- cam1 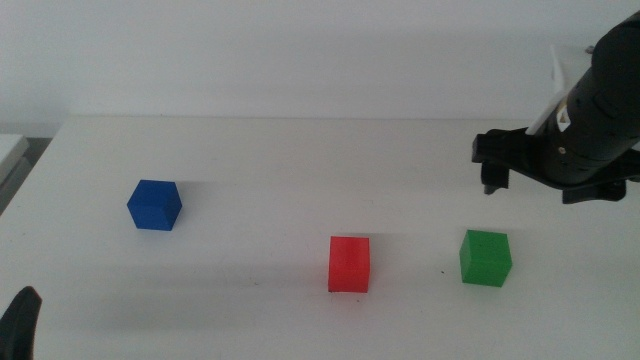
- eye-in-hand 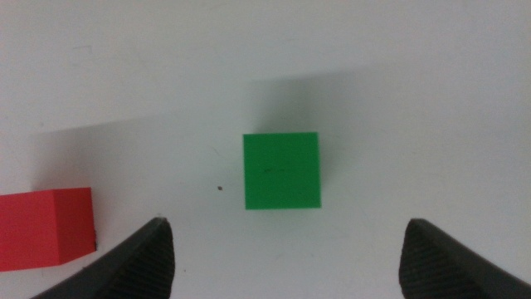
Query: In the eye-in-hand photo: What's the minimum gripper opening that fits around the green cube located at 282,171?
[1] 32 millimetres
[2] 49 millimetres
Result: 2
